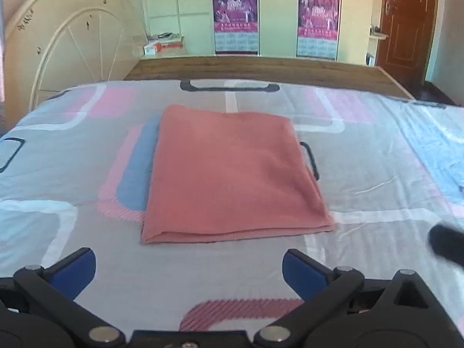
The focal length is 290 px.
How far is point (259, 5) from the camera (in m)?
2.146
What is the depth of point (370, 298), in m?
0.078
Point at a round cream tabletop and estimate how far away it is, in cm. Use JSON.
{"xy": [73, 36], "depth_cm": 116.3}
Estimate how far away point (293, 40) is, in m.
2.312
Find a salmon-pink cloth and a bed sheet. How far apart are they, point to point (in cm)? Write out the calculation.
Salmon-pink cloth: pixel (236, 176), depth ≈ 41.9 cm
Bed sheet: pixel (372, 191), depth ≈ 41.8 cm
Gap in the image plane ≈ 24.1 cm
Depth gap = 41.9 - 41.8 = 0.1 cm
Straight-line distance = √(gap in the image plane² + depth gap²) = √(24.1² + 0.1²) = 24.1 cm
